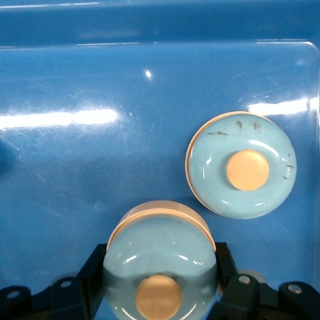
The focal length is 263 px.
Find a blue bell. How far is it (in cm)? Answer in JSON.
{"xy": [158, 256], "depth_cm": 11.5}
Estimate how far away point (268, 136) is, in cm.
13.1
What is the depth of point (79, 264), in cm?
18.5
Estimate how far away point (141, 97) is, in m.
0.171
